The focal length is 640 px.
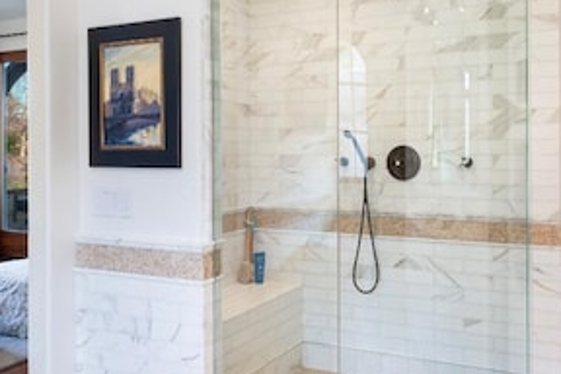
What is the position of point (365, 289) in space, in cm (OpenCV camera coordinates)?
(41, 48, 311)

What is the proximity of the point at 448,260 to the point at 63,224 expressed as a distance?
177 centimetres

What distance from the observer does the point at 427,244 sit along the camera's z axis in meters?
3.09

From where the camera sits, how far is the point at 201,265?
2.47m

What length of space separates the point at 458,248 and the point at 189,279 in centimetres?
133

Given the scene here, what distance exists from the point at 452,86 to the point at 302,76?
70 centimetres

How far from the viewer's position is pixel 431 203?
3.04 meters

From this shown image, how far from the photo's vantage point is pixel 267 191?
122 inches

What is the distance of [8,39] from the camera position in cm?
635

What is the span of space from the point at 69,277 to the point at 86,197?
1.10ft

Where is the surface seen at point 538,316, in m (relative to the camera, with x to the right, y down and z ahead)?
(1.29, 0.64, 3.20)

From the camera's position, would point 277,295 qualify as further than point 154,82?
Yes

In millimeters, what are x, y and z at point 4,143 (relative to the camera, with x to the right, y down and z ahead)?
(-2776, -460, 6545)

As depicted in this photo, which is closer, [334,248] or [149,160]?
[149,160]

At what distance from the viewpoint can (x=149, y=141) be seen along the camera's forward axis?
2550 millimetres

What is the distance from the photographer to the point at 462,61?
286 centimetres

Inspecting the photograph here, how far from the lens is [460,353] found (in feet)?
9.99

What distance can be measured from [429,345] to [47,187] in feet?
6.16

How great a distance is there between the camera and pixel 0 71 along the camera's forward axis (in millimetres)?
6466

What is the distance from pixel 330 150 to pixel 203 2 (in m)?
0.95

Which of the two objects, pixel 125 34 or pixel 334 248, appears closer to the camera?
pixel 125 34
